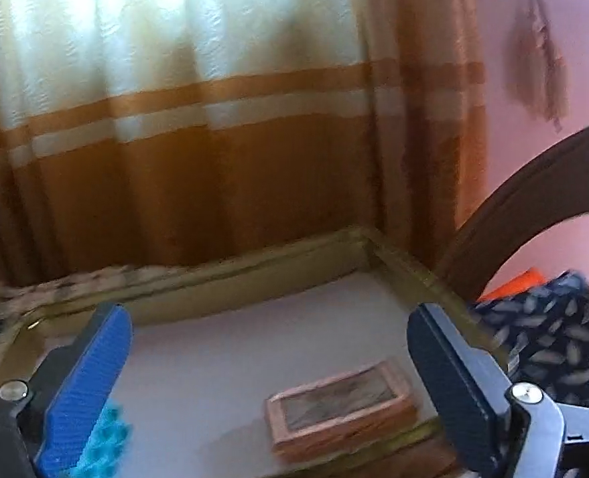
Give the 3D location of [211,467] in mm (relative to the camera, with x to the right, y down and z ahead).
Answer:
(-42, 125, 194)

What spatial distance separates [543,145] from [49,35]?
2.732 ft

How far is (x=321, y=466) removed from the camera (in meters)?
0.141

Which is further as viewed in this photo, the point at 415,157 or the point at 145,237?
the point at 145,237

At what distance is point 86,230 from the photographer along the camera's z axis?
0.602 m

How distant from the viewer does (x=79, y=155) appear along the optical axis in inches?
22.12

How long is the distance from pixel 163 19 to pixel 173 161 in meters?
0.214

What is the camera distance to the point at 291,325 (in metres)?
0.300

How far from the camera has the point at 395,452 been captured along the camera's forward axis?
0.148 meters

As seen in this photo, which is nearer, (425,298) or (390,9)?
(425,298)

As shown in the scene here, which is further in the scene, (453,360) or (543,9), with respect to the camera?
(543,9)

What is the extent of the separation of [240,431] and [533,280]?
0.463m

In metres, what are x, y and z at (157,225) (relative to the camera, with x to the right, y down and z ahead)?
(-0.201, -0.018, 0.580)

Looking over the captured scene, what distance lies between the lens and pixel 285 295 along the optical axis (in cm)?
33.5

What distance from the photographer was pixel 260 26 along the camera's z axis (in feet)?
1.699

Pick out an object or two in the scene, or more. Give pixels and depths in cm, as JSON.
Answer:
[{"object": "tray", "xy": [195, 282], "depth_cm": 31.9}, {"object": "copper box", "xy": [340, 408], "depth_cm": 19.8}]

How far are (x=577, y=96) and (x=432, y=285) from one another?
1.975 feet

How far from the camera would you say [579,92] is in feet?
1.873
